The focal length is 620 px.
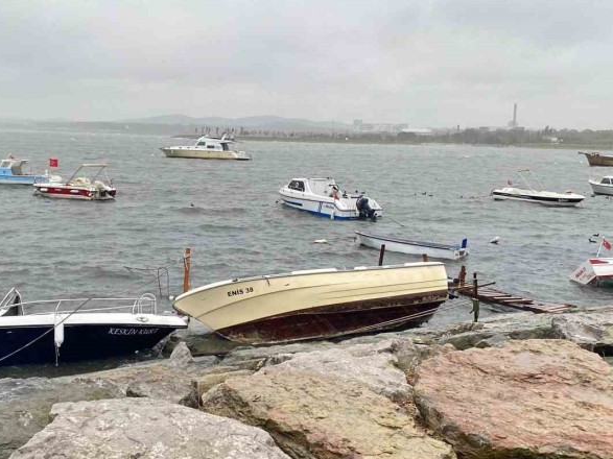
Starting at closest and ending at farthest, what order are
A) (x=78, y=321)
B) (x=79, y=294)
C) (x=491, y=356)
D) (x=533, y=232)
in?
1. (x=491, y=356)
2. (x=78, y=321)
3. (x=79, y=294)
4. (x=533, y=232)

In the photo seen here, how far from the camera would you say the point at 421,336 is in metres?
11.0

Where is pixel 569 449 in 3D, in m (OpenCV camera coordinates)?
(1.83, 1.53, 4.53)

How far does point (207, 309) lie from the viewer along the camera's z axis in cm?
1360

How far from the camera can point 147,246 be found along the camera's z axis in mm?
26345

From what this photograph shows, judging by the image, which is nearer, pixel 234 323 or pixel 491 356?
pixel 491 356

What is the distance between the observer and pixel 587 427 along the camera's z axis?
4.89m

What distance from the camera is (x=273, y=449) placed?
13.8ft

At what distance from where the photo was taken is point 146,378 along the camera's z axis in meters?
7.54

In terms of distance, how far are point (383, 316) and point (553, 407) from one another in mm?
9812

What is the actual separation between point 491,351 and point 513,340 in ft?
4.39

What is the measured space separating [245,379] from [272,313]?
8308 mm

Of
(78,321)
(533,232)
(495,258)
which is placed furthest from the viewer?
(533,232)

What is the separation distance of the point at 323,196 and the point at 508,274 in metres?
16.0

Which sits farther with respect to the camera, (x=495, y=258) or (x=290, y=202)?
(x=290, y=202)

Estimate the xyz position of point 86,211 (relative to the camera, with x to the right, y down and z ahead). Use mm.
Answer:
(-12914, -1071, 35690)

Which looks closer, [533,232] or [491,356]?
[491,356]

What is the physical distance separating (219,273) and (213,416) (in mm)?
17239

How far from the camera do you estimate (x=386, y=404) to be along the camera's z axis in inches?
205

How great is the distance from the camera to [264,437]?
4.31 metres

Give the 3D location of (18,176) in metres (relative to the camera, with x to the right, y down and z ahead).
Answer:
(-22.24, -4.08, 46.56)

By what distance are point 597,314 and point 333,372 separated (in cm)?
587

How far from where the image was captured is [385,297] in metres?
14.8
